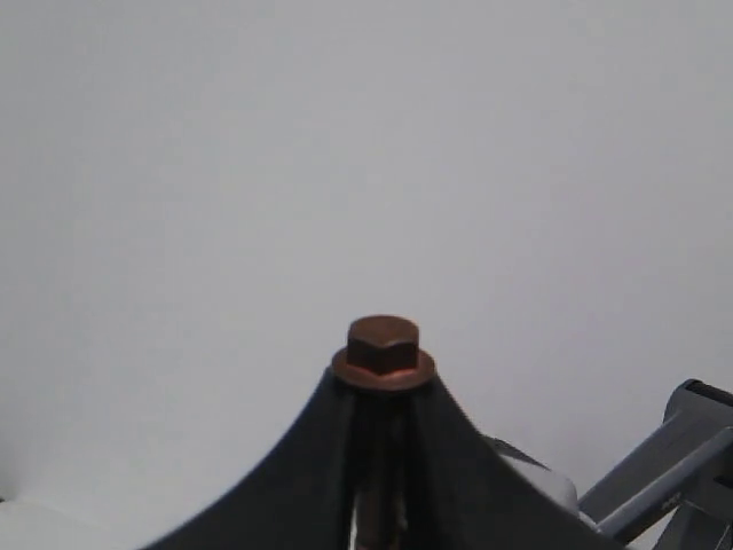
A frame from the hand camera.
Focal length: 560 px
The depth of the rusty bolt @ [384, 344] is 10 cm.
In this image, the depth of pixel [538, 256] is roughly 58 cm.
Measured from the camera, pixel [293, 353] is 64 cm away.
